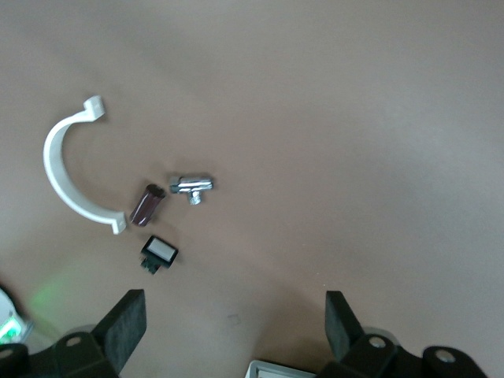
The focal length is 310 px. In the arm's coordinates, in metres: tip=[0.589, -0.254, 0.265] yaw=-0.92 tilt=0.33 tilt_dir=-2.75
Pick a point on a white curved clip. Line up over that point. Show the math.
White curved clip: at (68, 193)
Spot straight below the gripper: (264, 158)
Offset right in the image ~ -0.290 m
Offset up in the image ~ -0.054 m
Image right, in the arm's axes = (cos(yaw), sin(yaw)) = (cos(-0.92), sin(-0.92)) = (0.606, -0.796)
Image up, in the arm's axes = (-sin(yaw), cos(yaw)) = (0.796, 0.606)
Move = offset right * image right + offset up * image up = -0.290 * (0.606, -0.796) + (-0.054) * (0.796, 0.606) = (-0.219, 0.198) m
Goal = tip + move = (0.589, -0.254) + (-0.219, 0.198) = (0.370, -0.056) m
Length of the move = sqrt((-0.219)**2 + 0.198**2) = 0.295 m
Lined up before the move (within 0.02 m)? 0.295 >= 0.02, so no
